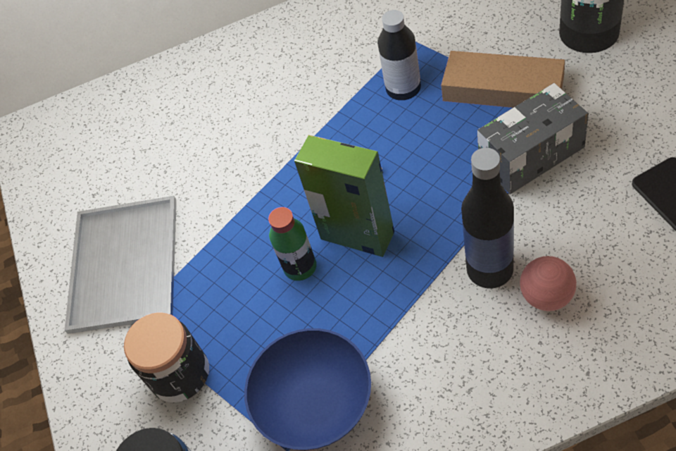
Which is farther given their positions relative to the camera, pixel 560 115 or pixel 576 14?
pixel 576 14

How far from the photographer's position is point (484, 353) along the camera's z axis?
41.57 inches

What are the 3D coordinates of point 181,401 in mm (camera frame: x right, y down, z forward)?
(-194, 218, 1078)

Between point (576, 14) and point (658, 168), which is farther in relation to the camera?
point (576, 14)

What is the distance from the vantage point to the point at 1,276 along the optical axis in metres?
2.409

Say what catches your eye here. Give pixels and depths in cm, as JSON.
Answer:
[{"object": "jar", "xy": [166, 357], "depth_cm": 100.7}, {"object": "box", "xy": [535, 136], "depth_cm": 112.7}]

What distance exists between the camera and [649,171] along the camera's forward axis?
114.9cm

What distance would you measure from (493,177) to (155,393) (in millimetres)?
486

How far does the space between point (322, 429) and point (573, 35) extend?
2.225 ft

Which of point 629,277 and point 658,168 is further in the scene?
point 658,168

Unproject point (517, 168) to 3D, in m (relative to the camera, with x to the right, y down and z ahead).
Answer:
(0.234, -0.074, 1.135)

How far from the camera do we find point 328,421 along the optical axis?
103.4 centimetres

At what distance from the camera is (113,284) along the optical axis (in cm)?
119.6

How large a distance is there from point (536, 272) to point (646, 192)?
0.216 metres

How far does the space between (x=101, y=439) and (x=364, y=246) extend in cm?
41.0

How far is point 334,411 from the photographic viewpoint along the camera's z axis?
1040 millimetres

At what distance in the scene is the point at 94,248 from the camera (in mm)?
1235

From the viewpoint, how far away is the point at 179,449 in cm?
90.3
